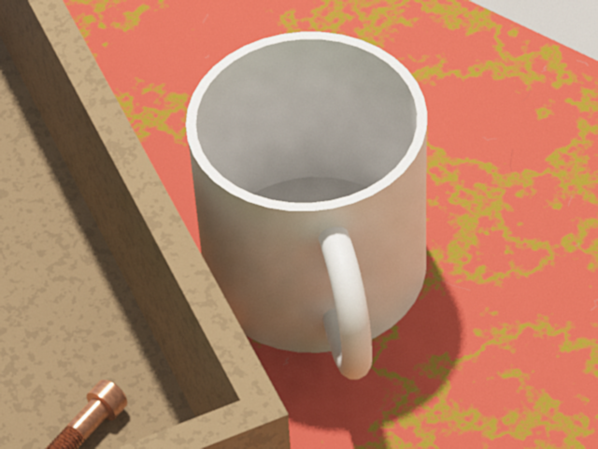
**Question:** Give me the range from the camera to the mug near (312, 151). Measure in metres. Tell me briefly.
**Answer:** The mug near (312, 151) is at a depth of 0.84 m.

**Question:** What's the distance from my viewpoint to the spot at pixel (290, 108) in metres? Use a full sentence.
**Answer:** From the lens, the spot at pixel (290, 108) is about 0.82 m away.

**Question:** camera to the spot at pixel (421, 147) distance pls
Measure in metres. Use a full sentence.
**Answer:** Judging by eye, the spot at pixel (421, 147) is 0.76 m from the camera.

